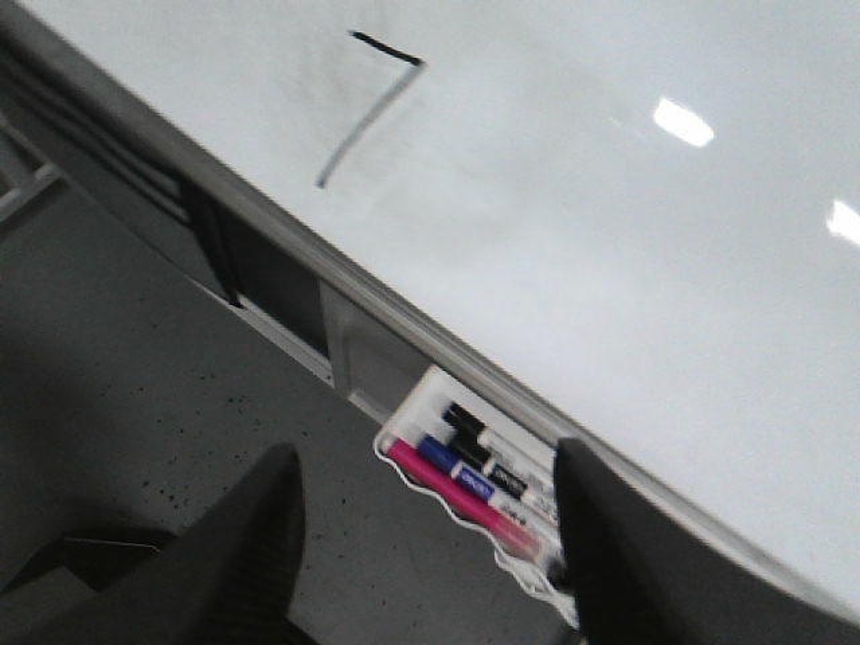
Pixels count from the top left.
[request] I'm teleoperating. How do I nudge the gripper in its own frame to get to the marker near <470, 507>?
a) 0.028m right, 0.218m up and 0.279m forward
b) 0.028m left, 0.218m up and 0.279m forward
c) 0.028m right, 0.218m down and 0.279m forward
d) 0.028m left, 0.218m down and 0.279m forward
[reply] c) 0.028m right, 0.218m down and 0.279m forward
